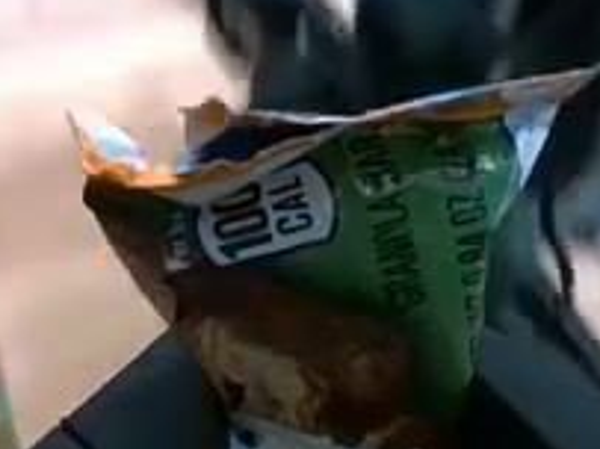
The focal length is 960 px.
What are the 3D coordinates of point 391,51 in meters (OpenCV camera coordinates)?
(0.033, -0.064, 0.354)

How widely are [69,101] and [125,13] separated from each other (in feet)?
0.282

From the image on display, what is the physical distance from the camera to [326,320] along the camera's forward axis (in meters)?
0.082

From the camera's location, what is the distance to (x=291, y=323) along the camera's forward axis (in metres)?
0.082

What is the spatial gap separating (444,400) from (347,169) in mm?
24

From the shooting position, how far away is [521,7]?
0.376 meters

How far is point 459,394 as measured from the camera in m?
0.088

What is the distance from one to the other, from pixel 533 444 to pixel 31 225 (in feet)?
1.373

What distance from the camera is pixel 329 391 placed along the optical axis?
84 millimetres

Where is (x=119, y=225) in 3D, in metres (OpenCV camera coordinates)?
(-0.015, 0.000, 0.080)

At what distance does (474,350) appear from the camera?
85mm

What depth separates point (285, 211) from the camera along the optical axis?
0.078 meters

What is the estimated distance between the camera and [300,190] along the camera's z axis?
7.8cm

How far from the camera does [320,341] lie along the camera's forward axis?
83 millimetres

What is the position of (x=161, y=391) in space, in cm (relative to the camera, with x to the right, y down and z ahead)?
(-1.2, 1.4, 8.1)

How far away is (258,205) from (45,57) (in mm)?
477
